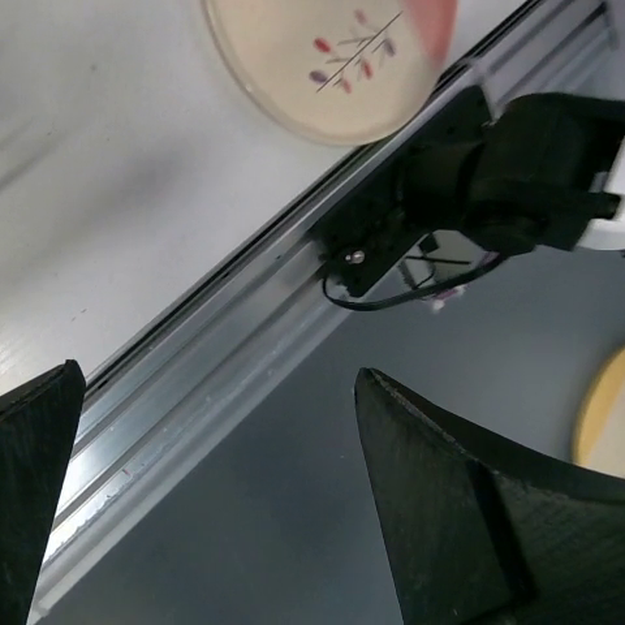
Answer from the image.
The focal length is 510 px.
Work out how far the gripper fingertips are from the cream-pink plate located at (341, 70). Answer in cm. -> 29.2 centimeters
